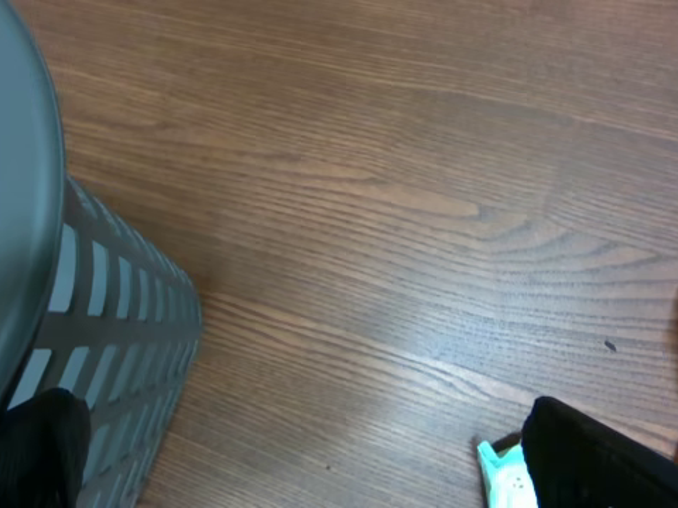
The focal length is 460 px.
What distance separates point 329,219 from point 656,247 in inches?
9.55

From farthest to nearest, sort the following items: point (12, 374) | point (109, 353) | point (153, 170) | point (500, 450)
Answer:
point (153, 170) → point (500, 450) → point (109, 353) → point (12, 374)

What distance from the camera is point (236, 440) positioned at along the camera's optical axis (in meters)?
0.335

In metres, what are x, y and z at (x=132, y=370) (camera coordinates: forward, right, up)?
(0.194, -0.091, -0.051)

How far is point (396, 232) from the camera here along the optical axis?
361 millimetres

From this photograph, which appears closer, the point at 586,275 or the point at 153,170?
the point at 586,275

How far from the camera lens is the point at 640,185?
36.4 cm

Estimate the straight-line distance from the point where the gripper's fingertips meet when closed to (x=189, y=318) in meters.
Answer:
0.218

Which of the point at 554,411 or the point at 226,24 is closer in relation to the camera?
the point at 554,411

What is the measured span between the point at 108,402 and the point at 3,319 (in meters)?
0.113

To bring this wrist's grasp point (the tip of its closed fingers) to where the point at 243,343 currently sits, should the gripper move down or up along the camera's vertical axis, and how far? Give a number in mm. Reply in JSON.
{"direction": "down", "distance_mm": 35}

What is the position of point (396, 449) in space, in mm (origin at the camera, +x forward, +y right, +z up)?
(332, 40, -140)

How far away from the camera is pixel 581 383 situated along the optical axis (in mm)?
338

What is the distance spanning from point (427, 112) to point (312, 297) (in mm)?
177

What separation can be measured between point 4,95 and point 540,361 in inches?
13.75

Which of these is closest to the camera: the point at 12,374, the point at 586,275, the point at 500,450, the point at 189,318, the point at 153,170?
the point at 12,374

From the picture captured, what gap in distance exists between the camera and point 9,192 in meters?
0.081

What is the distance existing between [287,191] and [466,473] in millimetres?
247

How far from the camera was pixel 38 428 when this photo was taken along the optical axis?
0.077m

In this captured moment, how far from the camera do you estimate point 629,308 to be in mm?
347

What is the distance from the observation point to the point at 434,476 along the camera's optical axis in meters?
0.328

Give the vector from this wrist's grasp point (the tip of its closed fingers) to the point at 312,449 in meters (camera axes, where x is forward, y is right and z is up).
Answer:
(0.238, -0.011, -0.109)

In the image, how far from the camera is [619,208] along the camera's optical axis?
1.186 ft

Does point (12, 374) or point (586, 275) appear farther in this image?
point (586, 275)

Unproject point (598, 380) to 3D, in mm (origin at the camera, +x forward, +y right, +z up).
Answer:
(338, 183, -90)

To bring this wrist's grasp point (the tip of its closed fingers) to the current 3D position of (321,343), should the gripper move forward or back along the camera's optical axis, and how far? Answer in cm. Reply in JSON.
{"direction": "forward", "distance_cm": 25.1}
